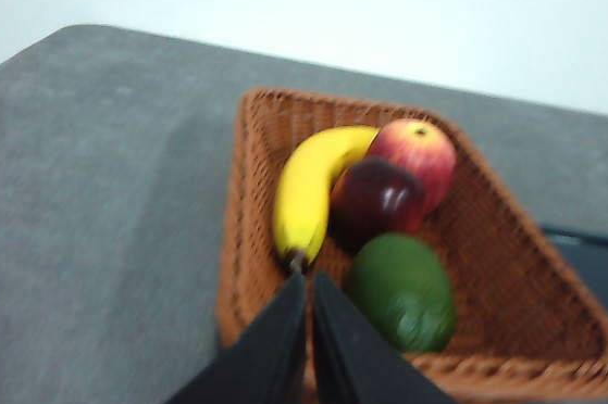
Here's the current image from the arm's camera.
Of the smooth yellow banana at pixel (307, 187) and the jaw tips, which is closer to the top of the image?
the smooth yellow banana at pixel (307, 187)

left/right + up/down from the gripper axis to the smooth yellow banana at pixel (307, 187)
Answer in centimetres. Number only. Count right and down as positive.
[-0.2, 5.5]

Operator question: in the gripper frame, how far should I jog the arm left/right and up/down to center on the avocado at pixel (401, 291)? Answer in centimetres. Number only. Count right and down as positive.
[4.4, 7.1]

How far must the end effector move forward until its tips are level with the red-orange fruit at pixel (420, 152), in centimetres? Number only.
22.9

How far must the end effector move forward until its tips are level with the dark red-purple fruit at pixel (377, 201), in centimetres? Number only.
17.8

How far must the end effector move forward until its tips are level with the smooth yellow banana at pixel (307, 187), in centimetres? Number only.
19.5

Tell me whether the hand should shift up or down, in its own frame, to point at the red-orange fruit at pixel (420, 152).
down

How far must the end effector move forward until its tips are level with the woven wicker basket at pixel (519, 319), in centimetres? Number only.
12.9

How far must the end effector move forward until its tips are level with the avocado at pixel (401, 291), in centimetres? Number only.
10.1

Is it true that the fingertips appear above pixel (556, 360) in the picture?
yes

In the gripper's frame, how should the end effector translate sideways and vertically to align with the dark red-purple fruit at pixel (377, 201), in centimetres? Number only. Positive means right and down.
[4.2, 5.8]

